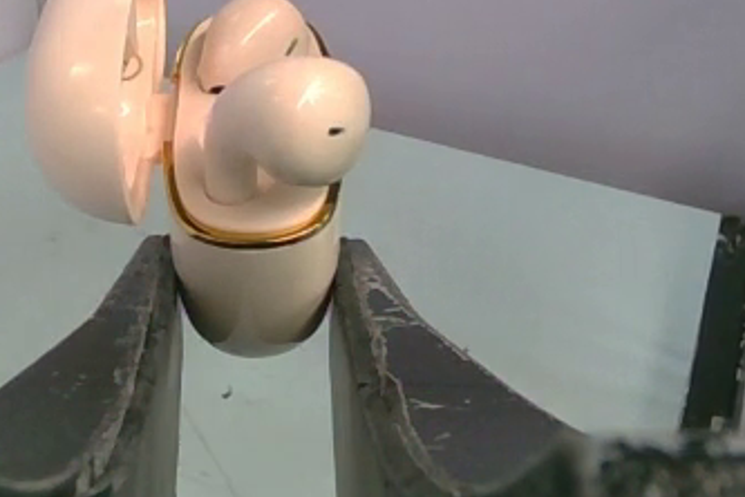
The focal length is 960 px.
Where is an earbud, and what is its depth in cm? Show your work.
Position in the image: (285, 133)
Endpoints: (203, 143), (369, 106)
Size in the image = sqrt((369 - 203)^2 + (143 - 106)^2) = 170 px
Actual size: about 1.9 cm
Depth = focal length * actual size / size in the image = 960 * 1.9 / 170 = 10.7 cm
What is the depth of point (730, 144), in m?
0.801
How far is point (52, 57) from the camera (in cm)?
11.2
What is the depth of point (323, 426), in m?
0.566
